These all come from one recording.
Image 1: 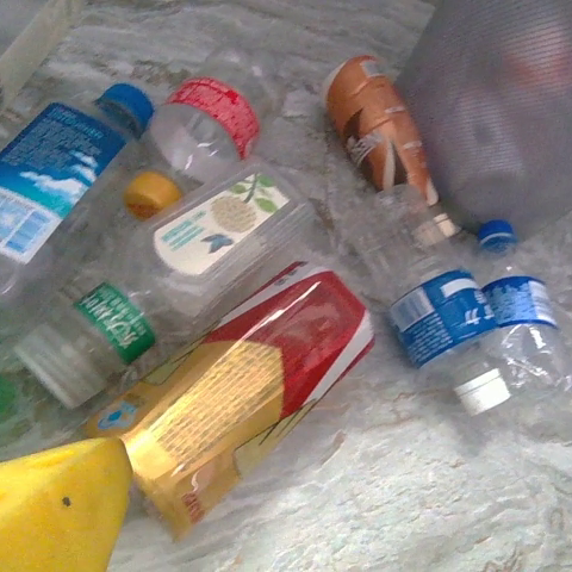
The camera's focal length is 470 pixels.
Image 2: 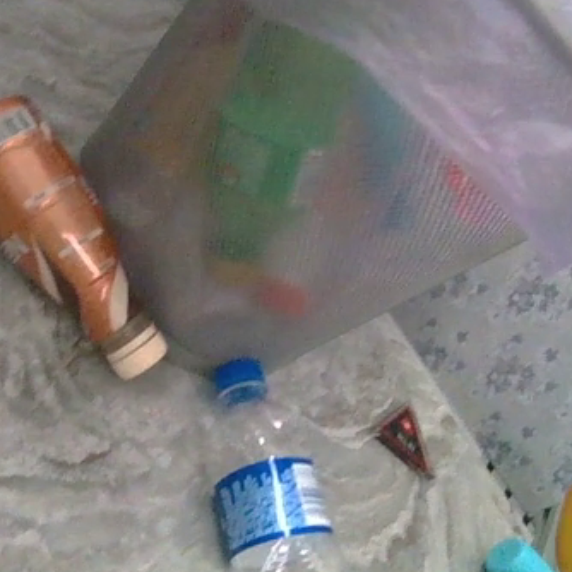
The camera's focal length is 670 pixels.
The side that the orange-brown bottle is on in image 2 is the left.
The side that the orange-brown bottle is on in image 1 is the right.
